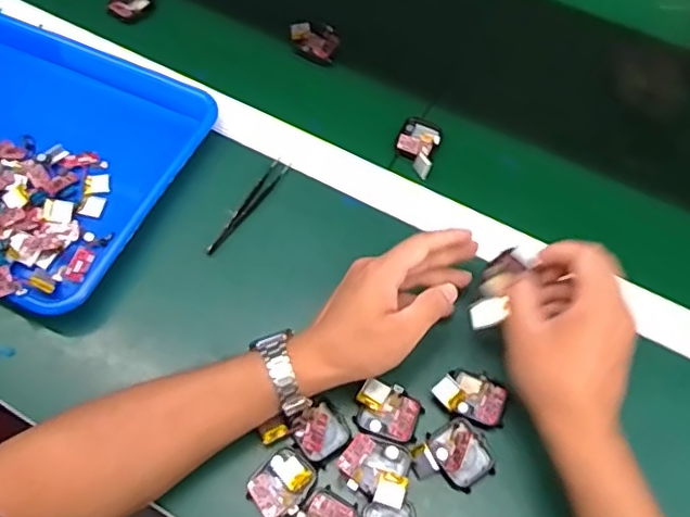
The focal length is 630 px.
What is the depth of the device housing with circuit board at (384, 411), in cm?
47.1
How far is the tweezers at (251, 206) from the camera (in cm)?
56.5
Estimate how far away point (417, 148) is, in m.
0.591
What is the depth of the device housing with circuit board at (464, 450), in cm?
45.8
